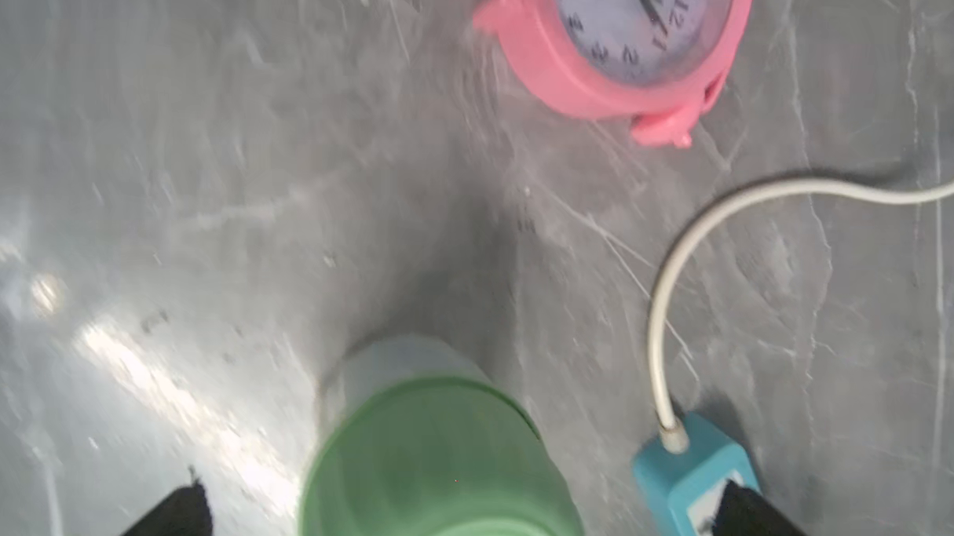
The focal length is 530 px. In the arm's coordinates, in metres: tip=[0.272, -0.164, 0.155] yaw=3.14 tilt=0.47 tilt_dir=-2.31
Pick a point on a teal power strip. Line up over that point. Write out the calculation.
Teal power strip: pixel (683, 479)
Where the gripper would land: (367, 299)
Error right in the image: about 0.147 m
Error up in the image: about -0.093 m
Image right, in the arm's axes = (cos(yaw), sin(yaw)) = (cos(3.14), sin(3.14)) = (-1.000, 0.002)
Image up, in the arm's axes = (-sin(yaw), cos(yaw)) = (-0.002, -1.000)
Move = error right * image right + error up * image up = 0.147 * (-1.000, 0.002) + (-0.093) * (-0.002, -1.000) = (-0.147, 0.093) m
New position = tip + move = (0.272, -0.164) + (-0.147, 0.093) = (0.125, -0.071) m
Distance to move = sqrt((-0.147)^2 + 0.093^2) = 0.174 m
Lined up to begin with (within 0.02 m)? 0.174 >= 0.02, so no
